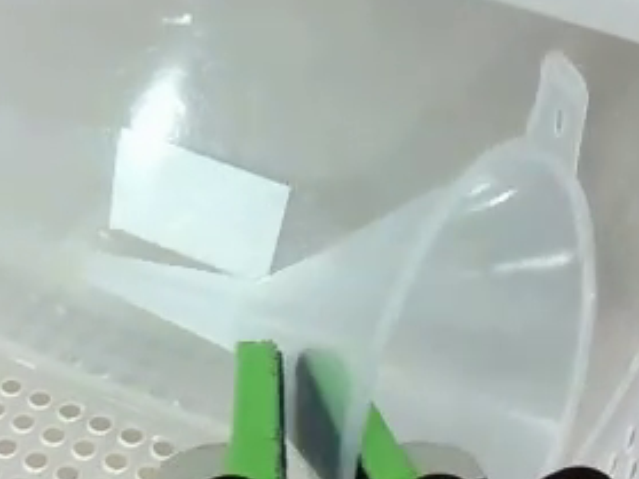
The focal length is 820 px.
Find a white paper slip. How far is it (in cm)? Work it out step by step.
Position in the image: (198, 202)
Edge pixels: (115, 173), (277, 237)
Size in the image = sqrt((277 - 115)**2 + (237 - 173)**2) = 174 px
True size ~ 5.1 cm
Depth = focal length * true size / size in the image = 820 * 5.1 / 174 = 24.0 cm
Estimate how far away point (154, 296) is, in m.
0.256
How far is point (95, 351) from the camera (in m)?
0.280
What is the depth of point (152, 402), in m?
0.283
